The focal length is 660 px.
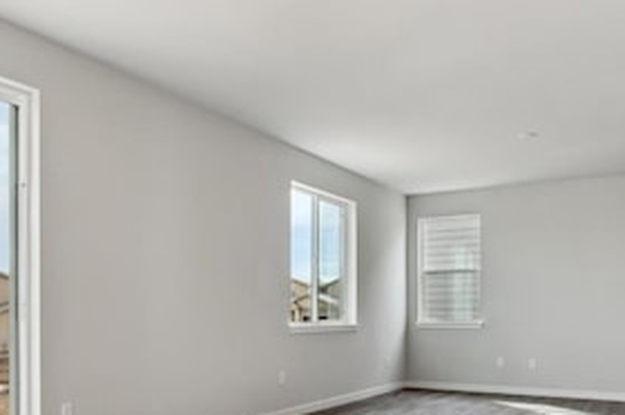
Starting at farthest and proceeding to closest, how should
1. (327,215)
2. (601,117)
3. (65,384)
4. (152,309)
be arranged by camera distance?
(327,215) > (601,117) > (152,309) > (65,384)

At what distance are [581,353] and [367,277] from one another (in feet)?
8.96

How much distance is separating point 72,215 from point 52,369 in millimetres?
966

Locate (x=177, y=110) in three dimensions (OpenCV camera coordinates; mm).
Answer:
(-1029, -703, 5146)

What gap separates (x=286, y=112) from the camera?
5.56 metres

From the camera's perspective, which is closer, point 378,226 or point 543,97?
point 543,97

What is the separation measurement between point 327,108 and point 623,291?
4.55 meters

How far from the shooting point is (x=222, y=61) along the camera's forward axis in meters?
4.49

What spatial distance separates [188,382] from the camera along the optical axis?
489 cm

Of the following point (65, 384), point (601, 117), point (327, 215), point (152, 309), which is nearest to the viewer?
point (65, 384)

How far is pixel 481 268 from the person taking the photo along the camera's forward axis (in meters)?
8.54

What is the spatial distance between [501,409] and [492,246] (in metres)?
2.42

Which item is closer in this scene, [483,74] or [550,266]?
[483,74]

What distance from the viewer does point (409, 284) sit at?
891cm

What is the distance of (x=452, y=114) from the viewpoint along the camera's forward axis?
18.5 feet

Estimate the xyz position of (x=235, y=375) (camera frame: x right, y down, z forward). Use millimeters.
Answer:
(-658, 1447, 5432)

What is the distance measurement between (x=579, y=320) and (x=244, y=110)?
494 centimetres

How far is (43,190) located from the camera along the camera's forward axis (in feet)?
13.0

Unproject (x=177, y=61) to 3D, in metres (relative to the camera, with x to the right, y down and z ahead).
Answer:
(-0.89, -0.92, 4.48)

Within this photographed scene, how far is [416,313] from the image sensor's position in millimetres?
8827

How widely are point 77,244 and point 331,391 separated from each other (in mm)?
3659

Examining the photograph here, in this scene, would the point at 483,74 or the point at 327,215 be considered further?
the point at 327,215

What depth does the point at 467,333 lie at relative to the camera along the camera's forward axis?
848cm
